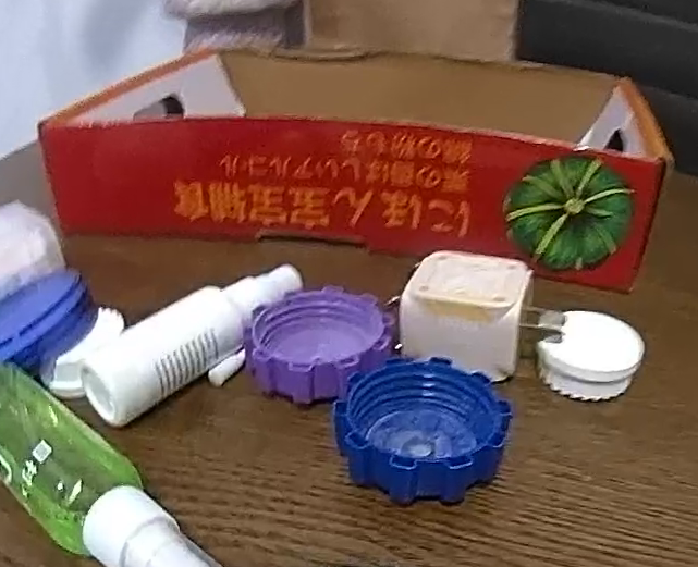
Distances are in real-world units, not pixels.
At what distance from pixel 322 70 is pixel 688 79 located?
0.282 metres

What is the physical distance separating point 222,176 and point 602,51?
0.323 m

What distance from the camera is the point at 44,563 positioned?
17.2cm

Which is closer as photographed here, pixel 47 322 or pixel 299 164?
pixel 47 322

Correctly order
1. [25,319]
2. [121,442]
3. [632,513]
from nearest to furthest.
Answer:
[632,513] < [121,442] < [25,319]

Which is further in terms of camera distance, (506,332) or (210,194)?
(210,194)

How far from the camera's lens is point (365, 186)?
31.5 cm

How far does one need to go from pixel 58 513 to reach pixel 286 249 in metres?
0.200

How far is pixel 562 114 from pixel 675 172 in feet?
0.347

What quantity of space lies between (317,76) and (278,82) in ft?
0.108

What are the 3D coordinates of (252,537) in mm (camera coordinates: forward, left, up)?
(180, 29, -71)

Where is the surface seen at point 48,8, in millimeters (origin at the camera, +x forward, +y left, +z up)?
(770, 391, 386)

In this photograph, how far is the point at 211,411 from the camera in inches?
9.02

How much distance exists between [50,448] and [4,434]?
0.025m

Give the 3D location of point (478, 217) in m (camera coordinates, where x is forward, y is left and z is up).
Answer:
(0.307, -0.059, 0.032)

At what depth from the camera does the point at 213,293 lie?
0.249m

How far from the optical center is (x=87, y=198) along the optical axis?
36.1cm

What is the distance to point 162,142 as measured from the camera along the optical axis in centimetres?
32.9

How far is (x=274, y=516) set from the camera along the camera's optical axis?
18.6 centimetres

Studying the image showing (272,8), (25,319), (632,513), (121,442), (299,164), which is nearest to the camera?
(632,513)

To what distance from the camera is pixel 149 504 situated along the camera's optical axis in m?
0.162

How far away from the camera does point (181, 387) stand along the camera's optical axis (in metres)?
0.242

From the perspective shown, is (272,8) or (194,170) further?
(272,8)
